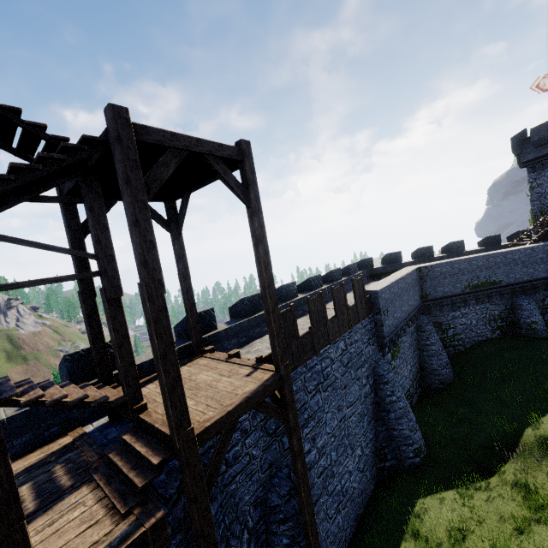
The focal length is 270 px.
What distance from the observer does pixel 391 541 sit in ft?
33.4

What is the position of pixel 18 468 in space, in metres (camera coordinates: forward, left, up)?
(6.23, 5.82, -4.43)

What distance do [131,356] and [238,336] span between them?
617 centimetres

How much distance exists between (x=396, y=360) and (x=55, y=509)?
16724 millimetres

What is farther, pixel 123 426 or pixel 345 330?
pixel 345 330

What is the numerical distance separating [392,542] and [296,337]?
8.77 metres

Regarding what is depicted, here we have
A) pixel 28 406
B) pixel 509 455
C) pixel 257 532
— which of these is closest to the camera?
pixel 28 406

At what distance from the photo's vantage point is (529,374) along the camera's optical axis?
1686 centimetres

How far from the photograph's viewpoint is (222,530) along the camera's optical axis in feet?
21.1

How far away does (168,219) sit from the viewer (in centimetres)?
946

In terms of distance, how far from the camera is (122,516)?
4500 mm

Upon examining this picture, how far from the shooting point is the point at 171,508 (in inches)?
215

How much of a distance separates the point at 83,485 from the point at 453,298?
919 inches

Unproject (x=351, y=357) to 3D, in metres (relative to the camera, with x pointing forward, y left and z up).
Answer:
(12.60, -3.56, -3.84)

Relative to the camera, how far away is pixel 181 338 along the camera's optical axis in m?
11.2

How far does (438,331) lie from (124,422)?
2184cm

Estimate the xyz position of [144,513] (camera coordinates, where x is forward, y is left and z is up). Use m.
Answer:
(4.45, 2.11, -3.89)

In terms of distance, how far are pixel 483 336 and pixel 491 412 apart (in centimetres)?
805

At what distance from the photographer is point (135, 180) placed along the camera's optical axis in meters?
4.71

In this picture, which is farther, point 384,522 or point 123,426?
point 384,522

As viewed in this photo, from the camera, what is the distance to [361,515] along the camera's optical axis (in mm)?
12117

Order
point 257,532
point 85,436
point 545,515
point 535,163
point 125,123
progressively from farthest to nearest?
point 535,163 > point 545,515 > point 257,532 > point 85,436 > point 125,123

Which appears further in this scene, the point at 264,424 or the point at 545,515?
the point at 545,515
